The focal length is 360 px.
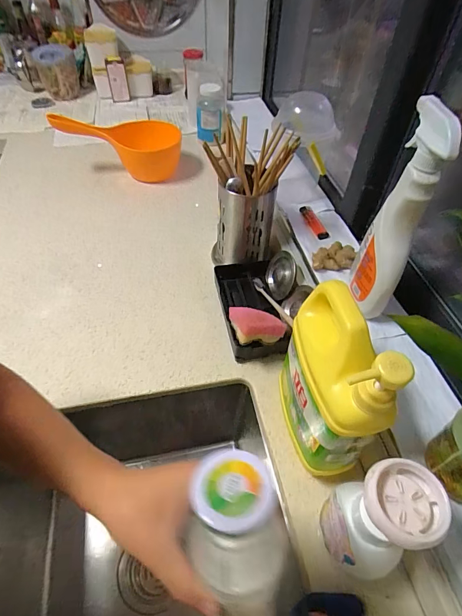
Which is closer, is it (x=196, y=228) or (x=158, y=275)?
(x=158, y=275)

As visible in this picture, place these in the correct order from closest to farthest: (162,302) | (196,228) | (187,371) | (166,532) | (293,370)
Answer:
(166,532) < (293,370) < (187,371) < (162,302) < (196,228)

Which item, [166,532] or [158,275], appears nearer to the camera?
[166,532]

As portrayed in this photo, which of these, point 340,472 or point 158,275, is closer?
point 340,472

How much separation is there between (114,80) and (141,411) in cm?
104.0

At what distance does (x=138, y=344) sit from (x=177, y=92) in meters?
1.064

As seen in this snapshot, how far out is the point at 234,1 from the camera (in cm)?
94.6

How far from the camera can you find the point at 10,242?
2.416 feet

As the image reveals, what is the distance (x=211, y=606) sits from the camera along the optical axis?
0.235 metres

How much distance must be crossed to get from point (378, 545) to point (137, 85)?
127.1cm

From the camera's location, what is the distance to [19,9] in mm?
1225

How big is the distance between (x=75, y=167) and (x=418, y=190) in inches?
33.34

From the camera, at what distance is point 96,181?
0.907m

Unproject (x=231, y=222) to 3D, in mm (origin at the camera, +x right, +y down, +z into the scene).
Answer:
(2, -147, 624)

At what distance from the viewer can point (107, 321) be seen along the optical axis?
23.83 inches

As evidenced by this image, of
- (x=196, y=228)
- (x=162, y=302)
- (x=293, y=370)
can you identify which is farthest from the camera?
(x=196, y=228)

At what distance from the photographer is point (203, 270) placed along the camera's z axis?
0.698m

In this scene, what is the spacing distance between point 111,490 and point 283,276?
44.5 cm

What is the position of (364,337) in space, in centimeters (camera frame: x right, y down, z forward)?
(12.0, 2.7, 32.6)

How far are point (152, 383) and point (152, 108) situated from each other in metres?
1.000

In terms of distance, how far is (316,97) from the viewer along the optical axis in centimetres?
62.7

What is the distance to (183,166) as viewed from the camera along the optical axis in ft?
3.326

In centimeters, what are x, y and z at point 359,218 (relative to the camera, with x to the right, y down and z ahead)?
(23.1, -16.0, 65.2)
